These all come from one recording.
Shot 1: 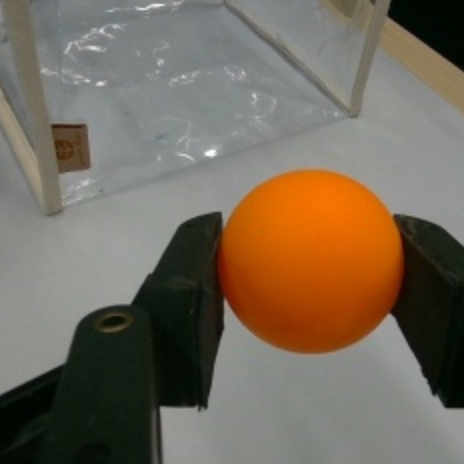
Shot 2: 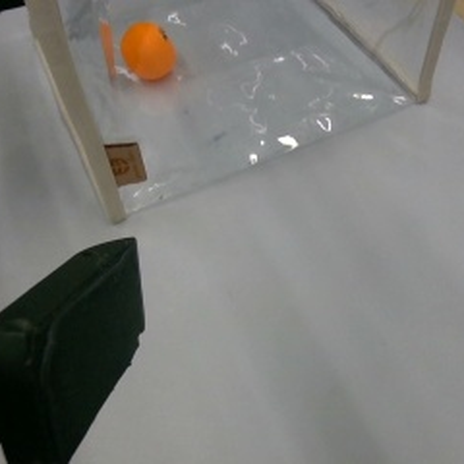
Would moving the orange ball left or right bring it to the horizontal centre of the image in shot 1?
left
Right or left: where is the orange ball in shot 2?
left
